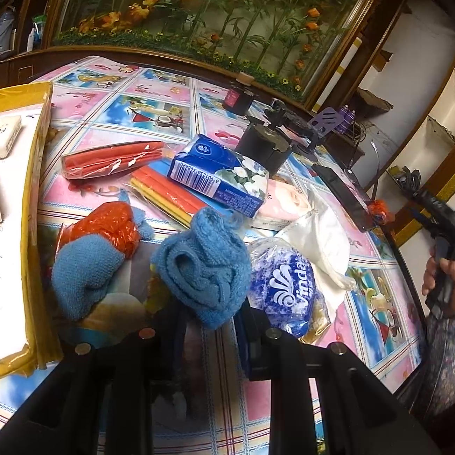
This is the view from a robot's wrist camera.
how wide would u say the blue cloth at 203,264 is
Reply in plain English.
Answer:
I'd put it at 3.8cm.
What does the box at 205,166 measure lengthwise? Reply in plain English.
Answer:
It's about 7.1cm long.
Tell which is farther away: the blue cloth at 203,264 or the box at 205,166. Reply in plain English.
Answer:
the box
